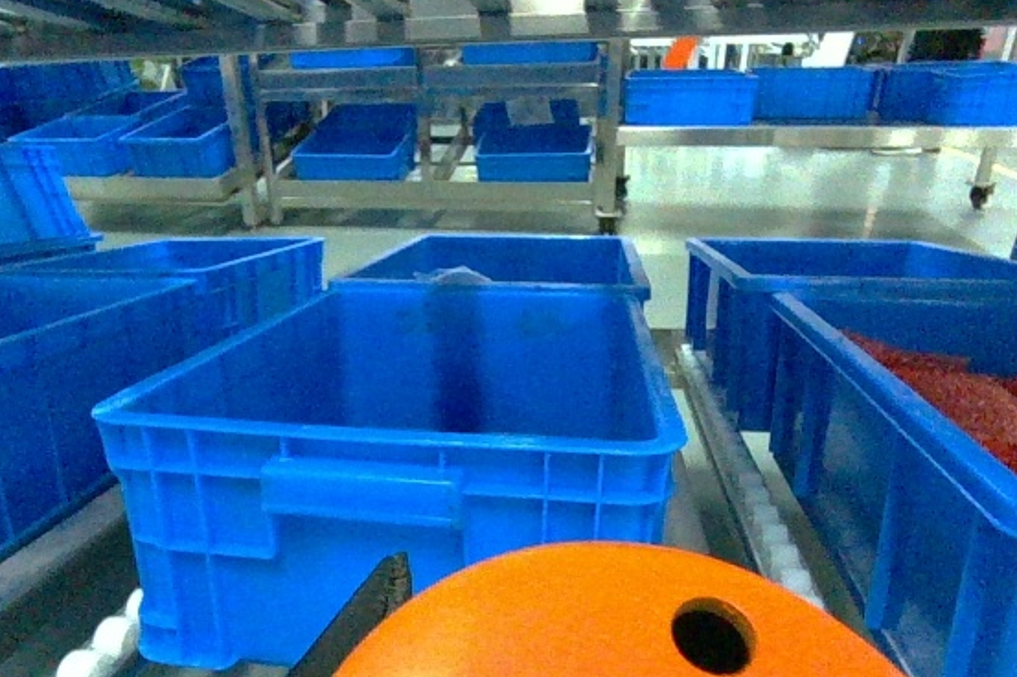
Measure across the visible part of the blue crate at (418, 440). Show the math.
True size ≈ 35.6 cm
Edges: (132, 535), (658, 361)
Size in the image = √((658 − 132)² + (535 − 361)²) = 554 px
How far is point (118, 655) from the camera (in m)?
0.48
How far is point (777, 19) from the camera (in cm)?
97.3
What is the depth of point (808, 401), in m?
0.62
